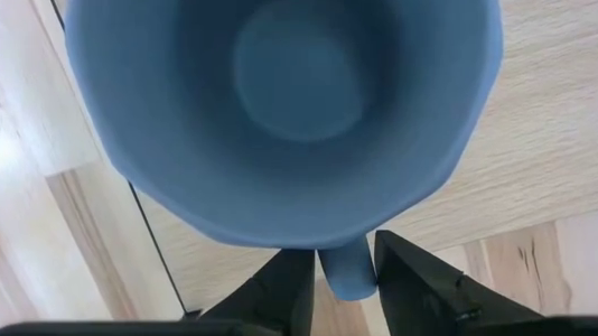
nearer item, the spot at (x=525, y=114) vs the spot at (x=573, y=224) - The spot at (x=525, y=114)
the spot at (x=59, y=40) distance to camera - 22.3 centimetres
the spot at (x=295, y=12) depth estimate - 14.2 centimetres
